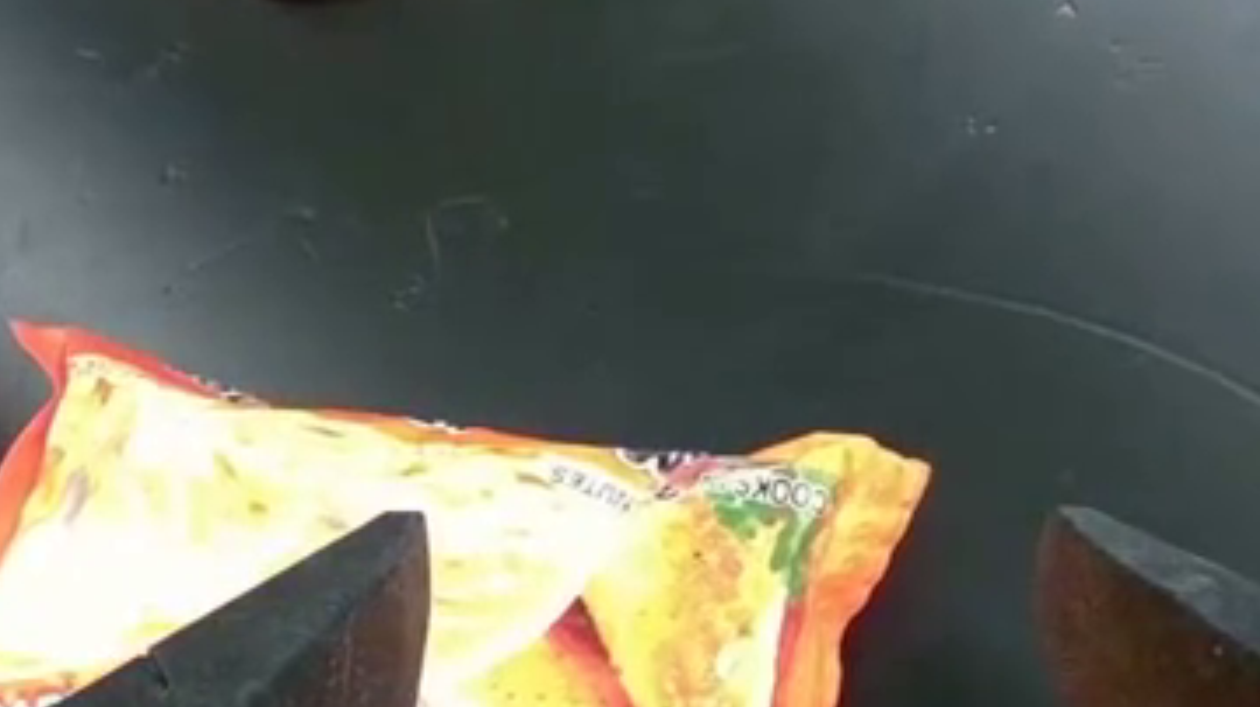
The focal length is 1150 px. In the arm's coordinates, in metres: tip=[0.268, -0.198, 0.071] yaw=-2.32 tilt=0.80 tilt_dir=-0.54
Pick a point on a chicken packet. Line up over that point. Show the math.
Chicken packet: pixel (649, 579)
Spot straight below the gripper: (799, 648)
Offset right in the picture ≈ -0.018 m
Offset up in the picture ≈ 0.008 m
Picture right, in the arm's axes = (cos(yaw), sin(yaw)) = (cos(-2.32), sin(-2.32)) = (-0.681, -0.732)
Picture up, in the arm's axes = (-sin(yaw), cos(yaw)) = (0.732, -0.681)
Move = offset right × picture right + offset up × picture up = -0.018 × (-0.681, -0.732) + 0.008 × (0.732, -0.681) = (0.018, 0.008) m
New position = tip + move = (0.268, -0.198) + (0.018, 0.008) = (0.286, -0.190) m
Distance to move = √(0.018² + 0.008²) = 0.01970 m
Lined up already (within 0.02 m)? 0.01970 < 0.02, so yes
